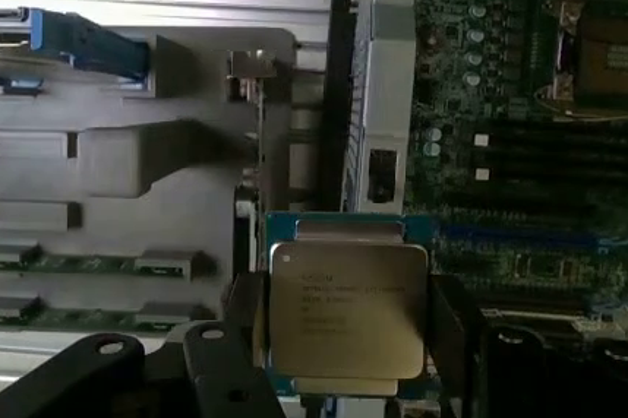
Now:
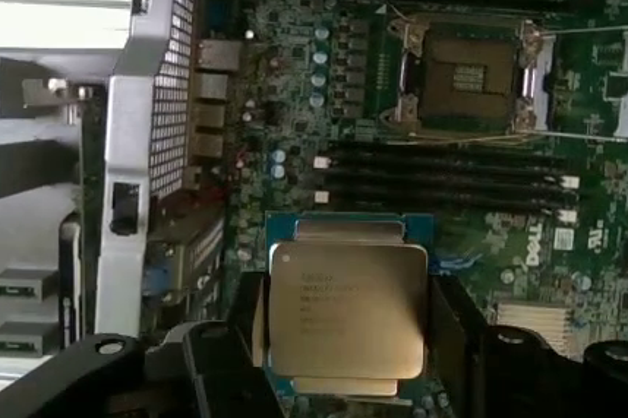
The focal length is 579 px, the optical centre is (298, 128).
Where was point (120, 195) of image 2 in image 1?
[376, 162]
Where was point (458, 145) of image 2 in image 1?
[611, 123]
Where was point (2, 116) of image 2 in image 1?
[157, 94]
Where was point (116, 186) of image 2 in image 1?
[372, 153]
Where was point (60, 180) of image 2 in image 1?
[206, 160]
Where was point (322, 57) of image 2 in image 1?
[480, 35]
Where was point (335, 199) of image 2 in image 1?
[493, 177]
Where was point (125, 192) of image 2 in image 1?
[381, 159]
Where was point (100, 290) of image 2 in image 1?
hidden
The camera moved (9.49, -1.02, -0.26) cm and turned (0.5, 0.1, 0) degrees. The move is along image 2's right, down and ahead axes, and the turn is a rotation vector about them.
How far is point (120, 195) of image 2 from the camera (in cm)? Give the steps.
Same point in image 1: (376, 162)
Lens distortion: small
Corrected for the turn = (376, 162) rotated by (-0.5, -0.1, 0) degrees = (375, 167)
Shift in x = 375 - 120 = 255 px
Pixels from centre = 375 - 298 = 77 px
Depth = (focal length * move right - pixels from centre * move ahead) / shift = (579 * 9.49 - 77 * (-0.26)) / 255 = (5494.71 - (-20.02)) / 255 = 5514.73 / 255 = 21.6 cm
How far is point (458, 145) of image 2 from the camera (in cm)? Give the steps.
Same point in image 1: (611, 123)
Lens distortion: small
Corrected for the turn = (611, 123) rotated by (-0.5, -0.1, 0) degrees = (610, 128)
Shift in x = 610 - 458 = 152 px
Pixels from centre = 610 - 298 = 312 px
Depth = (focal length * move right - pixels from centre * move ahead) / shift = (579 * 9.49 - 312 * (-0.26)) / 152 = (5494.71 - (-81.12)) / 152 = 5575.83 / 152 = 36.7 cm
